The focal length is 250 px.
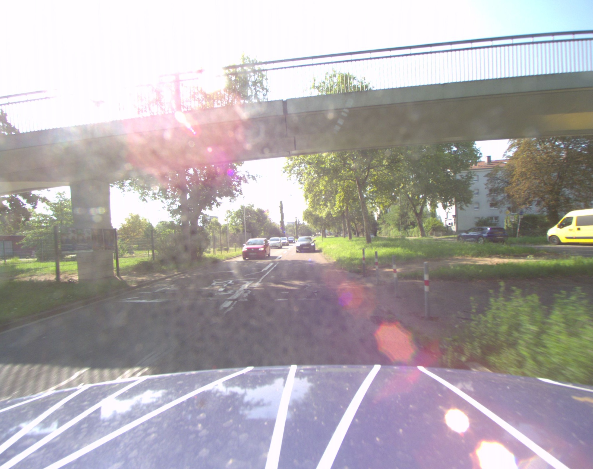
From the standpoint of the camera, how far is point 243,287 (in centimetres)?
812

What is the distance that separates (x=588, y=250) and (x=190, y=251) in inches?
1001

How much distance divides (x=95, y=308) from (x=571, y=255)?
2197 cm

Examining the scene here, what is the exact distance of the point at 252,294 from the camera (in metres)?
7.09

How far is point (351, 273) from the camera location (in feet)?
37.1

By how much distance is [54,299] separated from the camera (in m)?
6.30

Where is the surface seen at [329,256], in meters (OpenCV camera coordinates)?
(2.65, 1.76, 20.04)

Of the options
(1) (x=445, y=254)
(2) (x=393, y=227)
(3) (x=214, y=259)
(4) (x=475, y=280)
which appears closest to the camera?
(4) (x=475, y=280)

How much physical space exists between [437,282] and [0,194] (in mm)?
17591

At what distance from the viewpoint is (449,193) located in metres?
38.0

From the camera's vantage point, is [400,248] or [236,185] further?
[400,248]

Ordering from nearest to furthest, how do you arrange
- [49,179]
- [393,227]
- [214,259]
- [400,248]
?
[49,179]
[214,259]
[400,248]
[393,227]

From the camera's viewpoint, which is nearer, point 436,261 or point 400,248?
point 436,261

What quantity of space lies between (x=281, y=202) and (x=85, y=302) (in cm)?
6265

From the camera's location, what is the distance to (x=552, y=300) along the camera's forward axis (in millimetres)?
5834

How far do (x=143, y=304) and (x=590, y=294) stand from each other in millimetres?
11209

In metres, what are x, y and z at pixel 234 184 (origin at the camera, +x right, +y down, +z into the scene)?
(-4.36, -3.48, 17.42)

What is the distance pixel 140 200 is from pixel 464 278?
1966 cm

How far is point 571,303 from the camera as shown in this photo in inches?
219

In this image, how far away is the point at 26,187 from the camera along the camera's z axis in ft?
30.8

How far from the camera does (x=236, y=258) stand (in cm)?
1961

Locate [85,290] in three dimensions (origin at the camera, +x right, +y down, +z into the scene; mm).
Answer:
(-6171, 1640, 7091)
